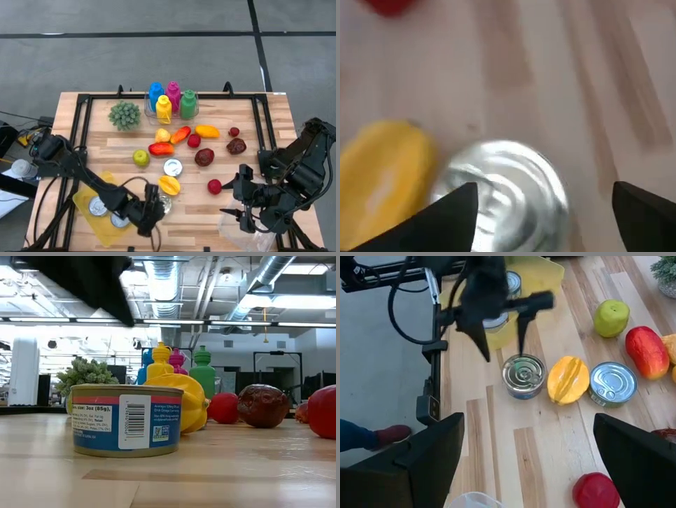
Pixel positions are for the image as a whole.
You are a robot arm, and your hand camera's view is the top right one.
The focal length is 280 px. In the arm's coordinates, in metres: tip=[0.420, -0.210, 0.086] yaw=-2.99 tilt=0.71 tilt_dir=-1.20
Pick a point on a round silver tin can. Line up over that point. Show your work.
Round silver tin can: pixel (505, 207)
Spot straight below the gripper: (559, 210)
Offset right in the picture ≈ -0.029 m
Offset up in the picture ≈ 0.001 m
Picture right, in the arm's axes = (cos(yaw), sin(yaw)) = (cos(-2.99), sin(-2.99)) = (-0.989, -0.151)
Picture up, in the arm's axes = (-sin(yaw), cos(yaw)) = (0.151, -0.989)
Move = offset right * picture right + offset up * picture up = -0.029 * (-0.989, -0.151) + 0.001 * (0.151, -0.989) = (0.029, 0.003) m
Goal = tip + move = (0.420, -0.210) + (0.029, 0.003) = (0.449, -0.207) m
Length of the move = sqrt(0.029^2 + 0.003^2) = 0.029 m
Lined up before the move (within 0.02 m)? 0.029 >= 0.02, so no
